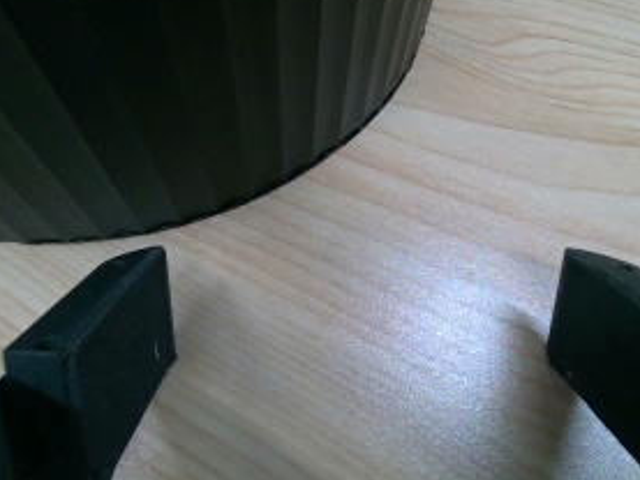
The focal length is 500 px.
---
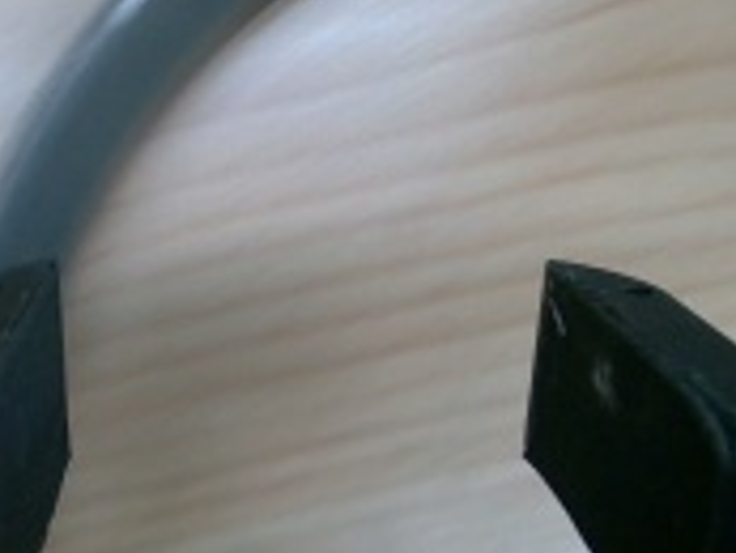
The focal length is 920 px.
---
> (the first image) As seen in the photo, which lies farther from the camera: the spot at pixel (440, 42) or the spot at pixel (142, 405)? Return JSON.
{"answer": "spot at pixel (440, 42)"}
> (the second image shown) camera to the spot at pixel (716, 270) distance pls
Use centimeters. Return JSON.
{"answer_cm": 16.6}
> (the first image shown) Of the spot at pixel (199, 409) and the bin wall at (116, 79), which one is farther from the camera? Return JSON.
{"answer": "spot at pixel (199, 409)"}
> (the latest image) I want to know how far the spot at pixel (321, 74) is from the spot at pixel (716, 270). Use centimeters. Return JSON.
{"answer_cm": 7.4}
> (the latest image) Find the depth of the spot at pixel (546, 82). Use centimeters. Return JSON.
{"answer_cm": 16.2}
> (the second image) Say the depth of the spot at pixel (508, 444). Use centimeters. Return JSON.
{"answer_cm": 15.0}
